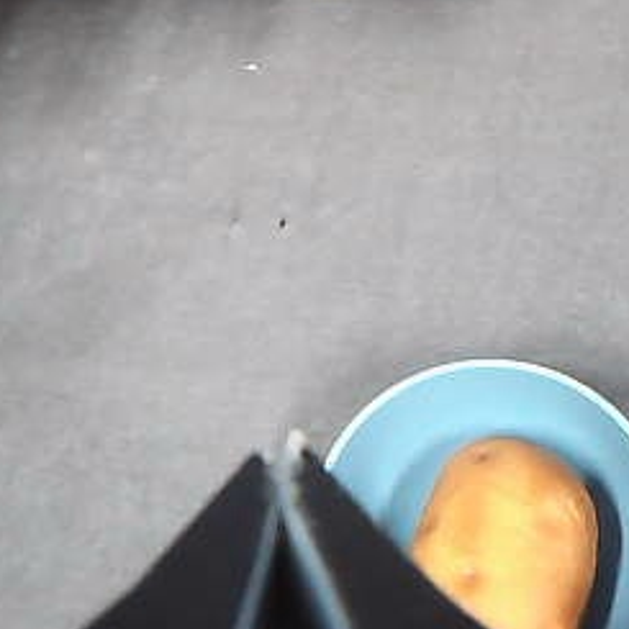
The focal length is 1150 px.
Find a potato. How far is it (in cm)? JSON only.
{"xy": [507, 542], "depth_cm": 37.7}
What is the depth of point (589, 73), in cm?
52.6
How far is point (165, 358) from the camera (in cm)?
51.4
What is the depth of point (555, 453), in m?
0.416
